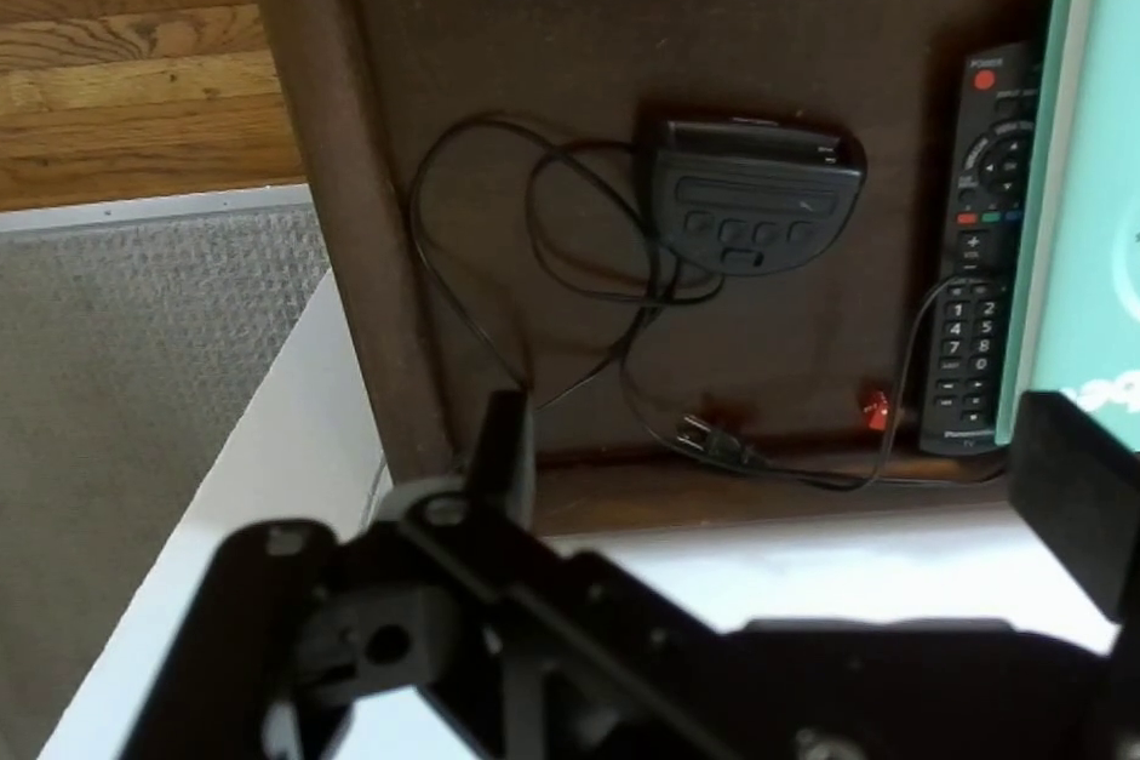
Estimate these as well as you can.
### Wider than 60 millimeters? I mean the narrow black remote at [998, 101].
Nope

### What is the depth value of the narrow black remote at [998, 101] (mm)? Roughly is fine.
375 millimeters

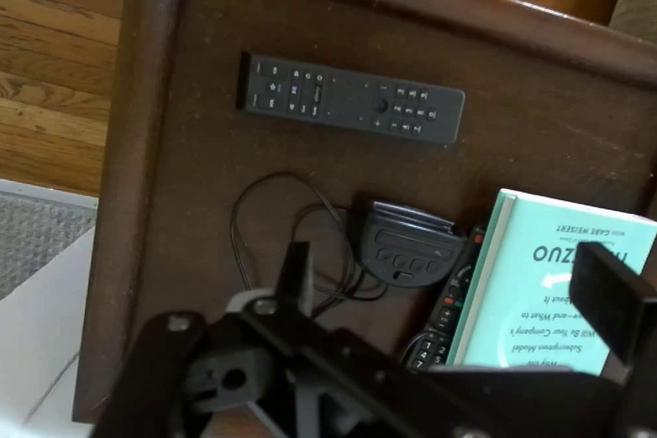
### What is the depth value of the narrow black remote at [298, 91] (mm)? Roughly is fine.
377 millimeters

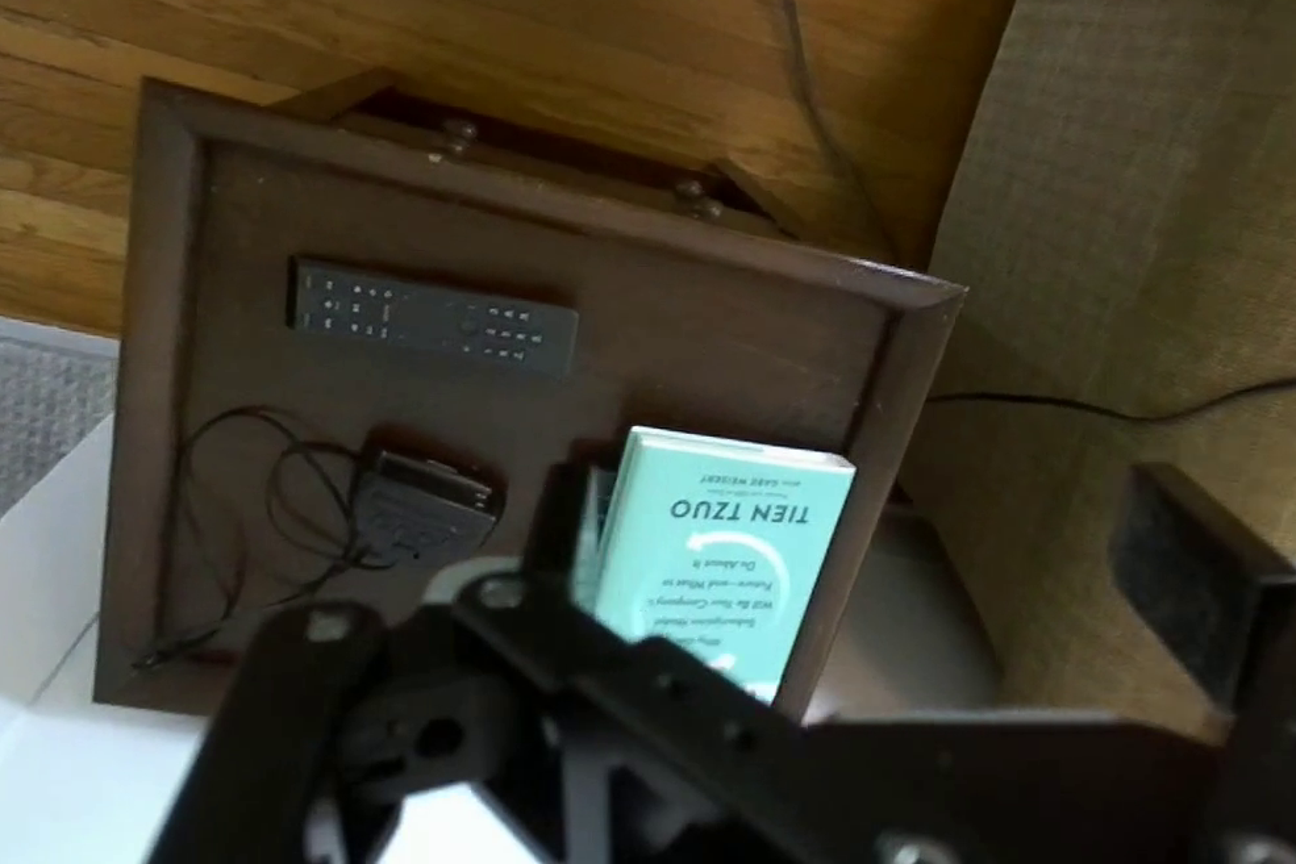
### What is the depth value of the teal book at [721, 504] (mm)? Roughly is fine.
650 millimeters

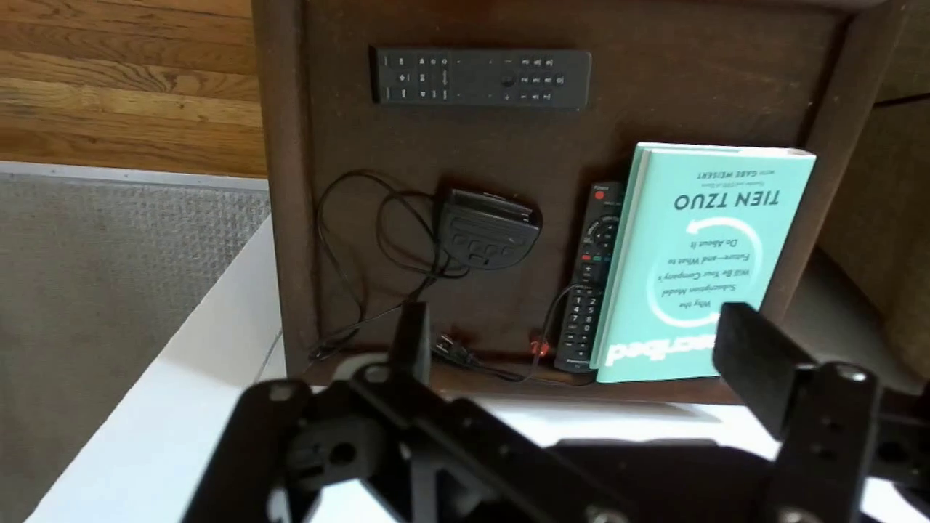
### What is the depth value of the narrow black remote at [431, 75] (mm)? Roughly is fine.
434 millimeters

